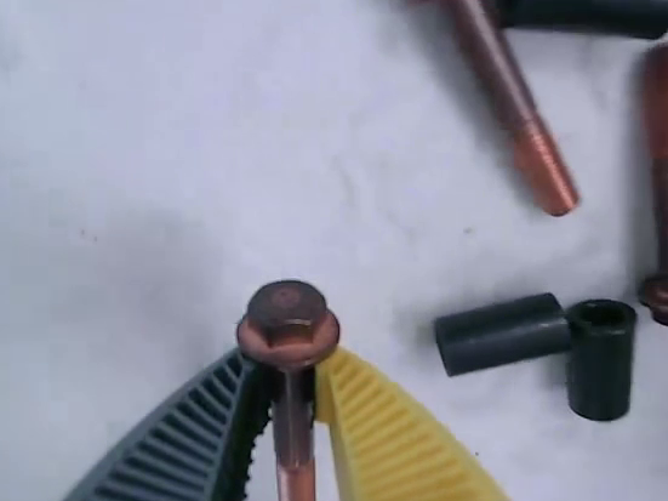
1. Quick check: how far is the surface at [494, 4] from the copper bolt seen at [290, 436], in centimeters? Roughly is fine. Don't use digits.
ten centimetres
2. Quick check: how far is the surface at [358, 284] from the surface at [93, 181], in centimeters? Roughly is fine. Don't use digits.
eight centimetres
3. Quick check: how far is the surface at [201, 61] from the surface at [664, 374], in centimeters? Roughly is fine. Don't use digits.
sixteen centimetres
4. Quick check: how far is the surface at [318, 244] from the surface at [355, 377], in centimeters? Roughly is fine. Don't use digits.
five centimetres
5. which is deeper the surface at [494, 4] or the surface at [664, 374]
the surface at [664, 374]
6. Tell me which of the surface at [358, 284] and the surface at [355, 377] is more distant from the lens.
the surface at [358, 284]
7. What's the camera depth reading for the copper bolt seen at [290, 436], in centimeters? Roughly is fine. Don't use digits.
twelve centimetres
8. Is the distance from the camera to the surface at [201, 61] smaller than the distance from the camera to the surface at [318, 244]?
yes
